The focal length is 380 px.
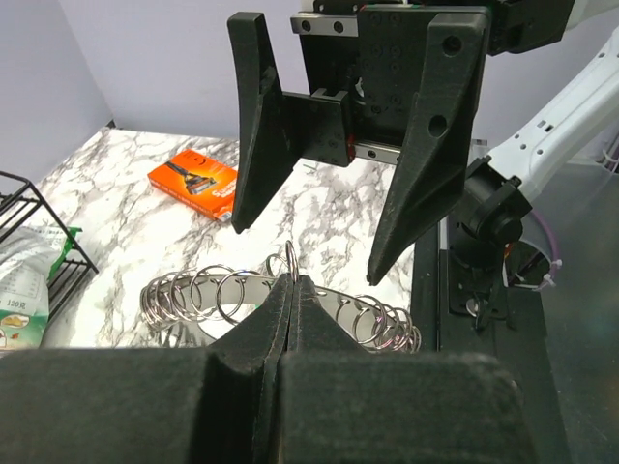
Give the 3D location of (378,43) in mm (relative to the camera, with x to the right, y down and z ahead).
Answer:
(33, -95, 186)

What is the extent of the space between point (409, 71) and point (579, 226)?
528 millimetres

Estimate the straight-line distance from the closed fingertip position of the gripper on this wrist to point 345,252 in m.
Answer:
0.415

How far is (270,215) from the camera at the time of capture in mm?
626

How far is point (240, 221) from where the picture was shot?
22.9 cm

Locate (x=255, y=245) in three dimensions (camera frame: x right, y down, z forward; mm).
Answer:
(-86, 13, 580)

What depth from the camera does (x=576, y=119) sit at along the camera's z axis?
0.387 meters

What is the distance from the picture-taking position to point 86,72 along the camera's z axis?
2.628 feet

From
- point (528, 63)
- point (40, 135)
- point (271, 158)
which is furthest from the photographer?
point (40, 135)

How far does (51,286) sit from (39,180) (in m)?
0.317

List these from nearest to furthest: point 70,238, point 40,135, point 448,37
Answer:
point 448,37
point 70,238
point 40,135

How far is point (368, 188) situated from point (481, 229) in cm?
25.8

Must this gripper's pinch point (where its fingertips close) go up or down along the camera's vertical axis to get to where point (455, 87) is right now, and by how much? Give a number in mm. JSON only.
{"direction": "up", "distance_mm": 83}

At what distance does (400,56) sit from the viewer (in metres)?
0.185

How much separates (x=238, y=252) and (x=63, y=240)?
232 millimetres

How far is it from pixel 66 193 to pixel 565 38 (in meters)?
0.885

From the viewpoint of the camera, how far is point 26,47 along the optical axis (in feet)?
2.195

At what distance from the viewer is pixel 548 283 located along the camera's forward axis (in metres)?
0.500

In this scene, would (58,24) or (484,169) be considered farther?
(58,24)

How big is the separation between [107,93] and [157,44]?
19.9cm

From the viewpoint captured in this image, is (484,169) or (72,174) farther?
(72,174)

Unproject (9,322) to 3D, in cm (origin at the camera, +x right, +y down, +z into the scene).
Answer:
(-33.4, 9.5, 41.2)

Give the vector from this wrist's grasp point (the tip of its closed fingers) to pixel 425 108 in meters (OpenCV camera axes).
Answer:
(0.057, -0.076, 0.021)

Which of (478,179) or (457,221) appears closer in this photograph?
(478,179)

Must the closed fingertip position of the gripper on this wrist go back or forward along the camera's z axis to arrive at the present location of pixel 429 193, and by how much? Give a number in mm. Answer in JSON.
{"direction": "forward", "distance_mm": 46}

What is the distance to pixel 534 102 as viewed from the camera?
664 millimetres

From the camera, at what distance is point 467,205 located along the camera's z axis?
44.6 cm
